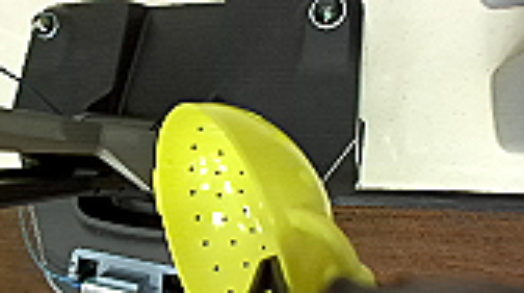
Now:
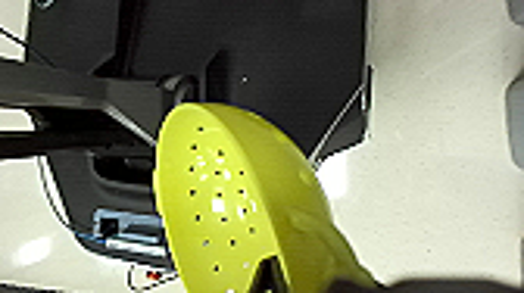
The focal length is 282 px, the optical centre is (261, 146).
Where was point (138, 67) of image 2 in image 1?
[135, 103]
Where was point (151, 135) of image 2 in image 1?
[141, 179]
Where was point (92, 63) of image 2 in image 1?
[88, 98]
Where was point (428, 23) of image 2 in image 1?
[416, 77]
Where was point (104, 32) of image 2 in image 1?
[104, 68]
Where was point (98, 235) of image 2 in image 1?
[74, 276]
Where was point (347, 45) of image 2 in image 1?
[342, 99]
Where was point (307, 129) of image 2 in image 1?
hidden
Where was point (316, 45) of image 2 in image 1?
[312, 97]
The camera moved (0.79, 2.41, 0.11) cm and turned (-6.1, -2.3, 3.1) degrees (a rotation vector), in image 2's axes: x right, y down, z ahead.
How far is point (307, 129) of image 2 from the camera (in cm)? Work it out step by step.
In image 1: hidden, so can't triangulate
Depth by eye ~ 39.3 cm
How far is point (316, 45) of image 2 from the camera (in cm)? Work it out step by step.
In image 1: (312, 97)
Lens distortion: small
Corrected for the turn = (312, 97) rotated by (6.1, 2.3, -3.1) degrees = (322, 62)
Parallax in y = 62 - 45 = 17 px
Pixels from centre = 62 - 146 = -84 px
Depth = (focal length * move down - pixels from centre * move ahead) / parallax = (282 * 2.41 - (-84) * 0.11) / 17 = (679.62 - (-9.24)) / 17 = 688.86 / 17 = 40.5 cm
